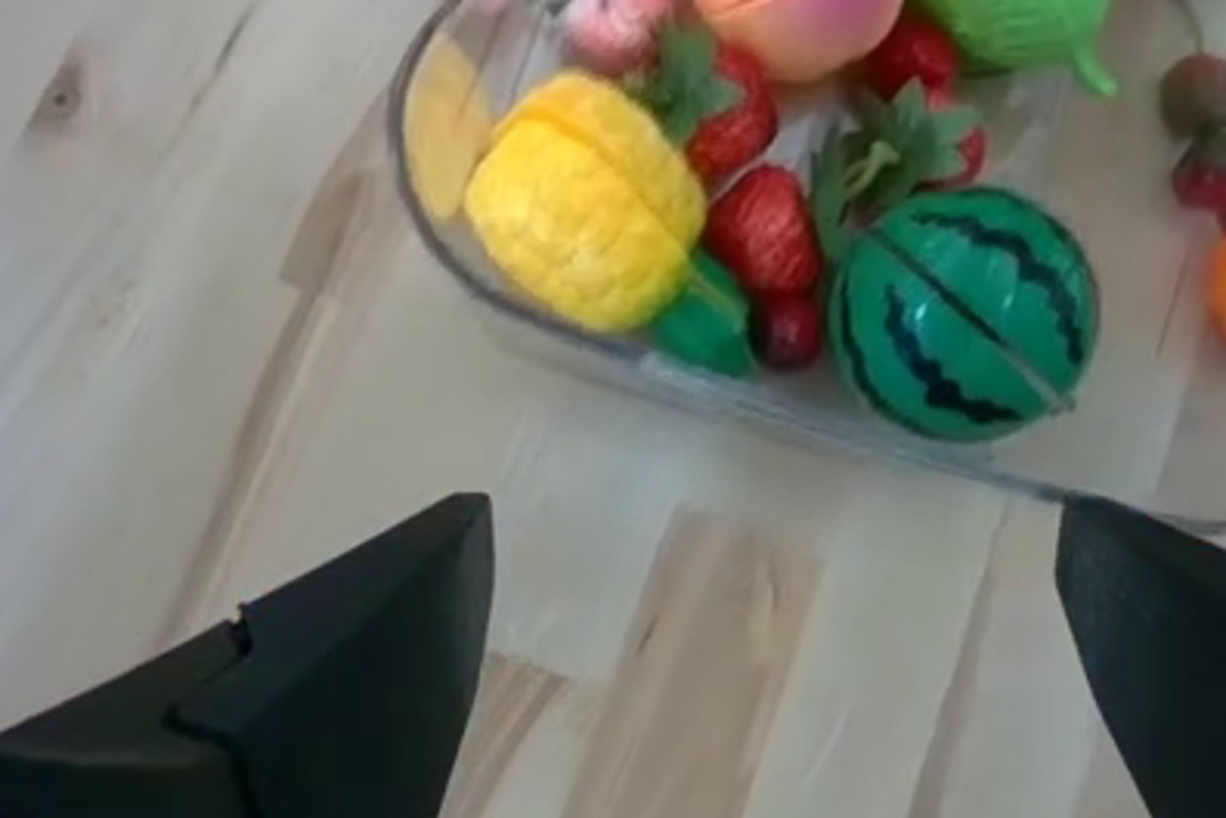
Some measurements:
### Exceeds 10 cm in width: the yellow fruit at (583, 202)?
no

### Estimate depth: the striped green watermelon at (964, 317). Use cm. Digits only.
22.1

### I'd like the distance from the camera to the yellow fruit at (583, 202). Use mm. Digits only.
213

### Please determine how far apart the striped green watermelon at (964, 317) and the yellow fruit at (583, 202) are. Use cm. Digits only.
8.7

